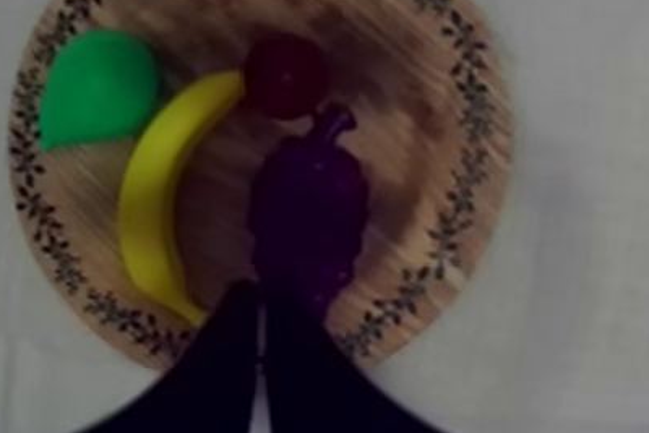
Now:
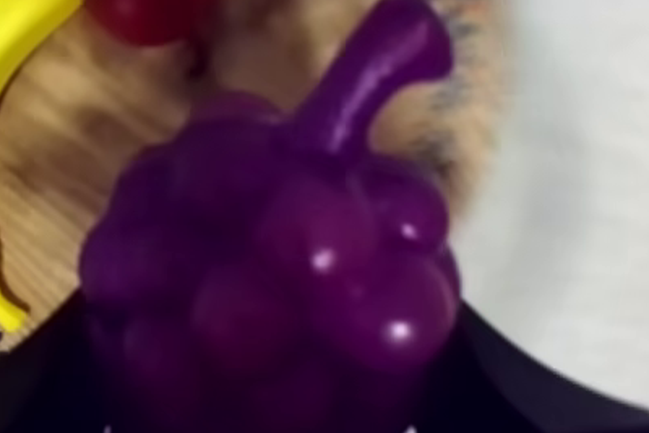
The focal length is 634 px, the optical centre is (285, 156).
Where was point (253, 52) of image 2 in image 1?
[353, 118]
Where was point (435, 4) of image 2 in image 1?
[459, 74]
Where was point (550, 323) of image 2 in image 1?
[570, 278]
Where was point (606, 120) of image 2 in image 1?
[582, 134]
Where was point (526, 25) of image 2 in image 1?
[519, 80]
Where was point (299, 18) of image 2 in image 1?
[378, 94]
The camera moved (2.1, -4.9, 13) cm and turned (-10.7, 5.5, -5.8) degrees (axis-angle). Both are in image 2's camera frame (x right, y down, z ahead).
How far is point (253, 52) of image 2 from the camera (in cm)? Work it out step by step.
In image 1: (353, 118)
Lens distortion: small
Without the rotation = (353, 118) rotated by (10.7, -5.5, 5.8) degrees = (303, 1)
Shift in y = 1 - 52 = -51 px
Pixels from centre = 1 - 156 = -155 px
Depth = (focal length · move down - pixels from centre · move ahead) / shift = (634 · (-4.9) - (-155) · 13) / (-51) = (-3106.6 - (-2015)) / (-51) = -1091.6 / (-51) = 21.4 cm
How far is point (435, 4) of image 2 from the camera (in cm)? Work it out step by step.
In image 1: (459, 74)
Lens distortion: too large to triangulate
Estimated depth ≈ 20.4 cm
